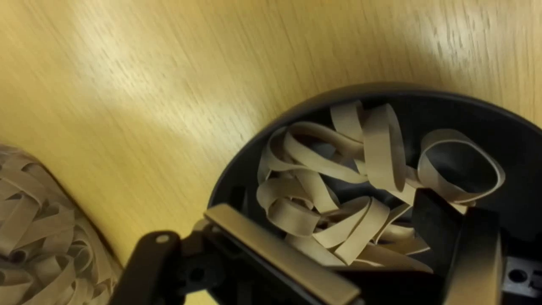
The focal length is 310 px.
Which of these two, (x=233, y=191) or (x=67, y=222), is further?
(x=67, y=222)

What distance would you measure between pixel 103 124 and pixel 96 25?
66mm

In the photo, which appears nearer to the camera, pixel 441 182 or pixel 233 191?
pixel 233 191

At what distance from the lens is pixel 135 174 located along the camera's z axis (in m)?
0.235

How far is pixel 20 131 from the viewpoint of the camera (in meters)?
0.231

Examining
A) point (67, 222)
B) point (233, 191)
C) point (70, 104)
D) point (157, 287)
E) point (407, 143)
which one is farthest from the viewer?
point (67, 222)

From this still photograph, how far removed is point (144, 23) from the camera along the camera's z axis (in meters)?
0.177

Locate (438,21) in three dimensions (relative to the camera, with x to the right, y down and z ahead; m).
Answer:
(0.082, -0.065, 0.152)

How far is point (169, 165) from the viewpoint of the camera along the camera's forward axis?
0.225 m

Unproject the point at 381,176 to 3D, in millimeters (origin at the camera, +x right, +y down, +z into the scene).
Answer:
(56, 11, 161)

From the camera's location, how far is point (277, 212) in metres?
0.187

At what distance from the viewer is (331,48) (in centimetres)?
16.7

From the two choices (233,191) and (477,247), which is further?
(233,191)

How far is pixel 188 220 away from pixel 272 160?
11.0cm

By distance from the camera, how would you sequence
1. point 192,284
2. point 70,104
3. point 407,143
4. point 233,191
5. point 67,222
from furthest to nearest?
point 67,222, point 70,104, point 407,143, point 233,191, point 192,284

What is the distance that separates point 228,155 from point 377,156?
0.325ft

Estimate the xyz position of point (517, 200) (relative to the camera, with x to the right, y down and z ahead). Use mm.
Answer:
(132, 25, 168)

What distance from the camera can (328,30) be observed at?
0.163 meters

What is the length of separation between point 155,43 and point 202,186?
102 millimetres

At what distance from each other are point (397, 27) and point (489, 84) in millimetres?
58

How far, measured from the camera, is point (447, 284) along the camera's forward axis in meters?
0.079

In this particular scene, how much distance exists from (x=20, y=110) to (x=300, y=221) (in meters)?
0.212

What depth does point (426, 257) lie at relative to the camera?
202 mm
